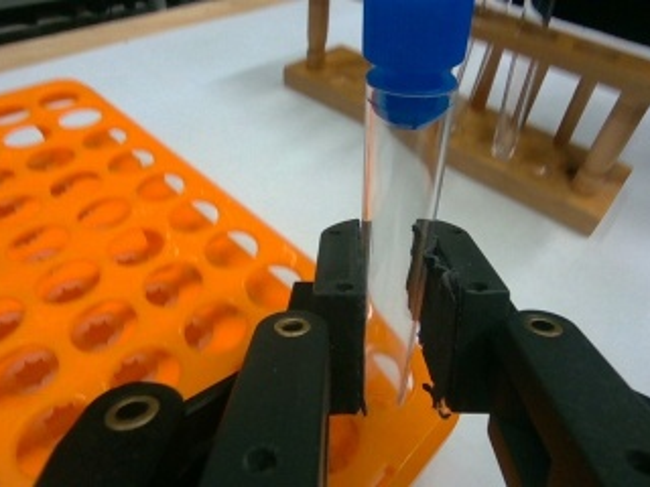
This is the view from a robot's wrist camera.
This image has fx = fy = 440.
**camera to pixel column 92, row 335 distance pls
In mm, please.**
approximately 131 mm

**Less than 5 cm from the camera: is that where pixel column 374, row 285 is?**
no

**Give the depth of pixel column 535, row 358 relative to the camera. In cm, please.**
approximately 6.3 cm

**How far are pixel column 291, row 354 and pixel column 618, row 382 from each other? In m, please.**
approximately 0.045 m

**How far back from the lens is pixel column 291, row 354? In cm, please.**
approximately 6.6 cm

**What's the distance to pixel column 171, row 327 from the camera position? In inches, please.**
approximately 5.1 in

